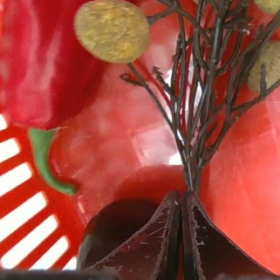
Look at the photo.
Operator: Of the point at [158, 102] and the point at [267, 49], which one is farther from the camera? Answer in JSON.
Robot: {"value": "point at [158, 102]"}
Operator: How much farther from the camera is the point at [77, 116] than the dark branching sprig at [206, 81]? (in inches) Answer in JSON.
Robot: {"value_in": 2.1}
Operator: what is distance between the red chilli pepper at [40, 30] and the dark branching sprig at [206, 81]
(in inches) Answer in JSON.
Robot: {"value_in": 2.7}
Operator: Taking the point at [204, 131] as the closer one, how much farther is the point at [37, 227]? (in inches) Answer in JSON.
Robot: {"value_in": 1.6}
Operator: What distance is the point at [18, 46] from the camera at? (in inches) Answer in JSON.
Robot: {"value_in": 6.4}
Operator: Q: distance between the point at [267, 49] and the point at [18, 46]? (in inches) Answer in JSON.
Robot: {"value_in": 4.0}
